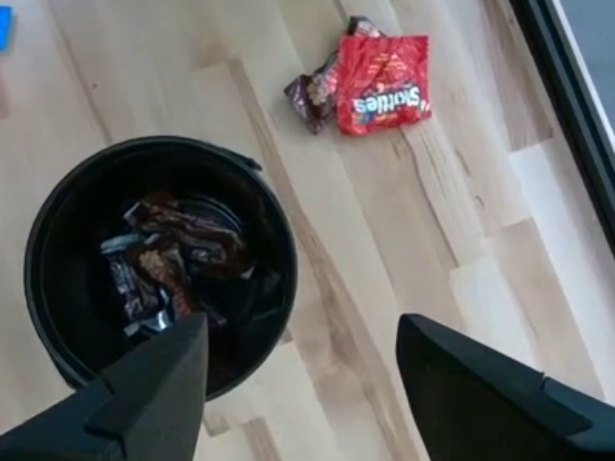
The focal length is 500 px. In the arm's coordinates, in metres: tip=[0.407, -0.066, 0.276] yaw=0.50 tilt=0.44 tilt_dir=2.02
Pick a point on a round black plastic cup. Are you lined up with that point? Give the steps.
Round black plastic cup: pixel (73, 315)
Going straight down, the gripper lands at: (283, 315)
Offset right in the image ≈ -0.129 m
Offset up in the image ≈ -0.001 m
Image right, in the arm's axes = (cos(yaw), sin(yaw)) = (cos(0.50), sin(0.50)) = (0.878, 0.479)
Image up, in the arm's axes = (-sin(yaw), cos(yaw)) = (-0.479, 0.878)
Move = offset right × image right + offset up × image up = -0.129 × (0.878, 0.479) + (-0.001) × (-0.479, 0.878) = (-0.113, -0.063) m
New position = tip + move = (0.407, -0.066) + (-0.113, -0.063) = (0.294, -0.129) m
Distance to move = √((-0.113)² + (-0.063)²) = 0.129 m
Lined up (within 0.02 m)? 0.129 ≥ 0.02, so no
